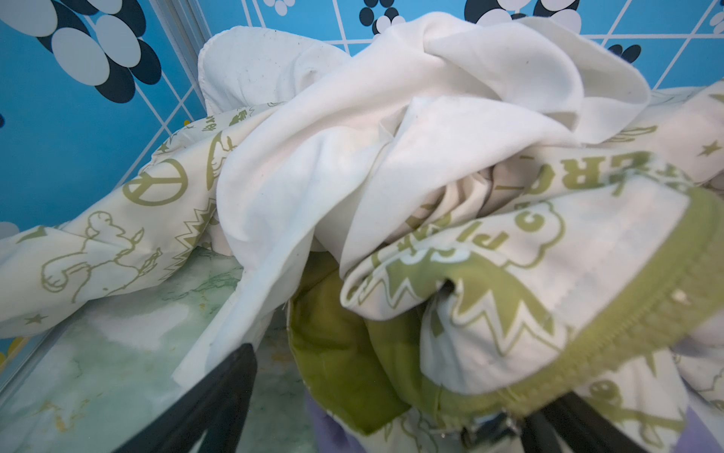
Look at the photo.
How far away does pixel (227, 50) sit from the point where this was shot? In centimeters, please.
around 31.6 centimetres

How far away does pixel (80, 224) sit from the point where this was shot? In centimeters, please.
around 13.8 centimetres

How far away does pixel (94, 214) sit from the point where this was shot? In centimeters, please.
around 14.0 centimetres

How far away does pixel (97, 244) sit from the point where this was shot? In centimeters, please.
around 14.0 centimetres

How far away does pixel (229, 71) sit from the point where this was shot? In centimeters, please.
around 31.4 centimetres

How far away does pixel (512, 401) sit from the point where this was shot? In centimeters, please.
around 5.8 centimetres

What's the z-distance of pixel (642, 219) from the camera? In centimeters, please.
around 5.6 centimetres

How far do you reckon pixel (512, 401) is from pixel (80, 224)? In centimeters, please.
around 21.1 centimetres

